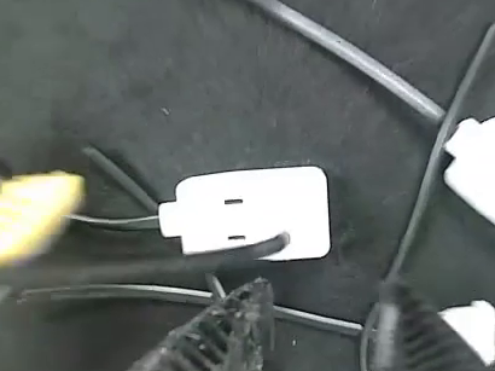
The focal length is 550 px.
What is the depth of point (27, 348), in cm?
20.9
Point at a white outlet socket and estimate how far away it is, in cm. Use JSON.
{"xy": [255, 212], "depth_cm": 18.1}
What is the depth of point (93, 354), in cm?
20.9
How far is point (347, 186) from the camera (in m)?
0.20
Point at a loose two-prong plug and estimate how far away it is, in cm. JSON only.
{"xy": [481, 329], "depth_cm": 19.9}
